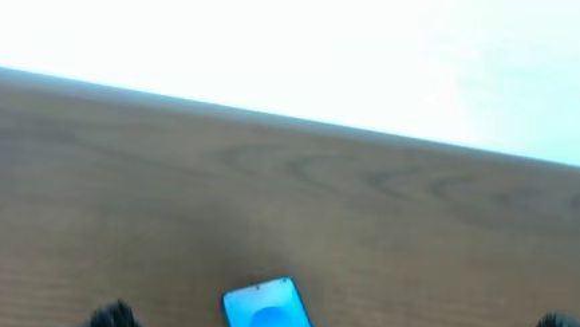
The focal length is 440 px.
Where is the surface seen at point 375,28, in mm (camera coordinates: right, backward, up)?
(107, -540, 167)

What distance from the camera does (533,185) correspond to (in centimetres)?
63.5

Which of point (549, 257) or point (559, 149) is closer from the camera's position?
point (549, 257)

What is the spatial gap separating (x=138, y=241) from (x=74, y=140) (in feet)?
0.54

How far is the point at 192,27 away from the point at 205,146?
14.4 centimetres

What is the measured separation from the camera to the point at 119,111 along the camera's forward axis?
1.900 feet

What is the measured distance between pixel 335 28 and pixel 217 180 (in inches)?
9.21

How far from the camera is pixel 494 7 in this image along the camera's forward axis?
0.51 meters

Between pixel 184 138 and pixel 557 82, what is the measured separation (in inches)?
20.35

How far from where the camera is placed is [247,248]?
469 mm

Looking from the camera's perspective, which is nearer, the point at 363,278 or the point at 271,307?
the point at 271,307

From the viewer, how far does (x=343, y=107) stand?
24.61 inches

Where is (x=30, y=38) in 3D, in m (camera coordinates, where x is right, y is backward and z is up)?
(-0.312, -0.567, 0.151)

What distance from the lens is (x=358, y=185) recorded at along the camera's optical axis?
565 millimetres

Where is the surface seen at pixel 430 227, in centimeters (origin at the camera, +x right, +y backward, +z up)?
(18.0, -53.8, -8.1)

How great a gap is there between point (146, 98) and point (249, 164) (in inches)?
6.79

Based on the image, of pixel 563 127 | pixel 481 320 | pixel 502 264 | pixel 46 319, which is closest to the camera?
pixel 46 319

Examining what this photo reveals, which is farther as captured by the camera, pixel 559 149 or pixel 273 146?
pixel 559 149

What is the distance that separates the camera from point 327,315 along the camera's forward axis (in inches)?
16.90

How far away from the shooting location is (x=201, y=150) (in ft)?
1.83

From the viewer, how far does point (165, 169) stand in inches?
20.73

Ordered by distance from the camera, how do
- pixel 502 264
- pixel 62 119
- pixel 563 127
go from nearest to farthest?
pixel 502 264, pixel 62 119, pixel 563 127

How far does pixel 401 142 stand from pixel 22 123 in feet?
1.60
